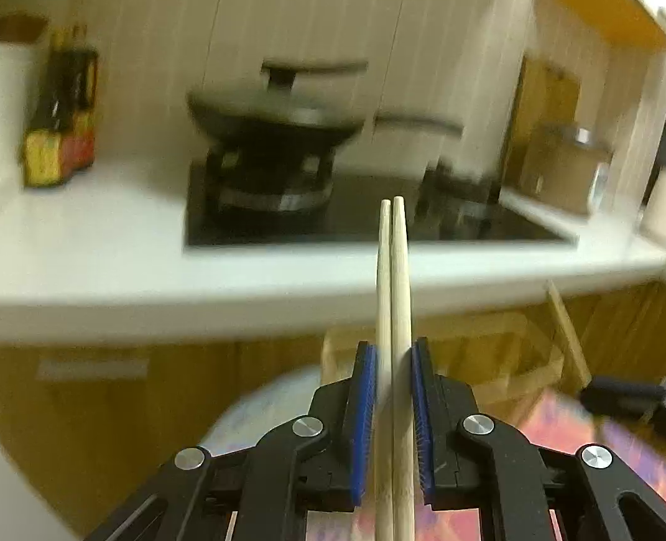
farther from camera: the point at 96,73 than the point at 249,41? Return a boolean. -> false
Compare the depth of the point at 551,461 and the point at 122,163. Which is farther? -> the point at 122,163
What's the depth to the point at 352,393, in centimeters? -> 10.0 centimeters
What is the distance between the camera and the point at 147,150, in centimeters? -> 78.7 centimeters
Judging from the image, how far is the point at 147,150 from the point at 249,41, in centimeters? -> 33.7 centimeters
Determine whether the point at 643,457 is located at a distance greater than 10 centimeters from the camera. Return a boolean. -> true
